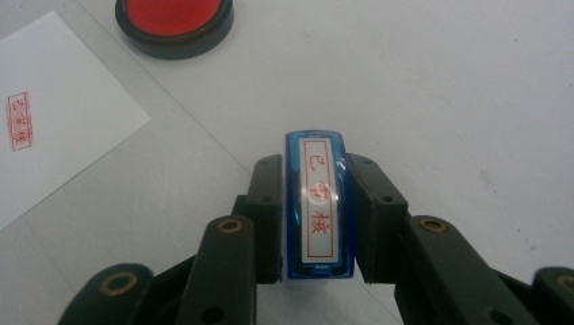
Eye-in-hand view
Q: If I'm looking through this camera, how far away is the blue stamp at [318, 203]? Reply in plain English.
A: Maybe 8.8 centimetres.
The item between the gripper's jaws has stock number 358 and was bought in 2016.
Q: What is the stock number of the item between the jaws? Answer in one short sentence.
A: Its stock number is 358.
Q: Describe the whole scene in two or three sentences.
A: A dark gripper holds a blue stamp with a white label and red characters over a pale surface. A piece of white paper with a red stamped mark lies on the left. A red ink pad in a black case sits near the top.
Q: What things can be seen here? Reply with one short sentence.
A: There is a blue stamp, a red ink pad in a black case, a sheet of paper with a red mark, and a dark gripper.
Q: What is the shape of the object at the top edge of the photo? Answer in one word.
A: Round
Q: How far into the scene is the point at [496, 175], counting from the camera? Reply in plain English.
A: Its depth is about 15.2 centimetres.
